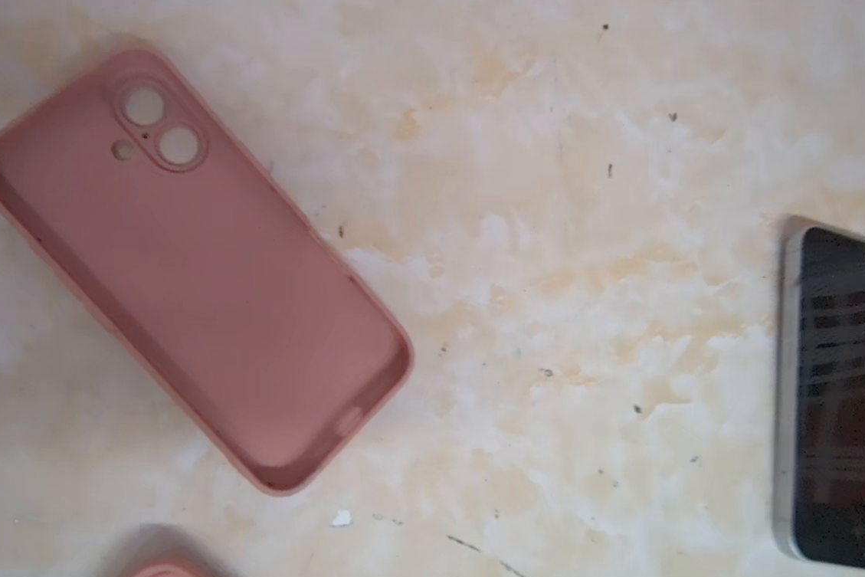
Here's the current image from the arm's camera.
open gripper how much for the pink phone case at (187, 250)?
about 3.0 inches
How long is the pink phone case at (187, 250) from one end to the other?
about 6.0 inches
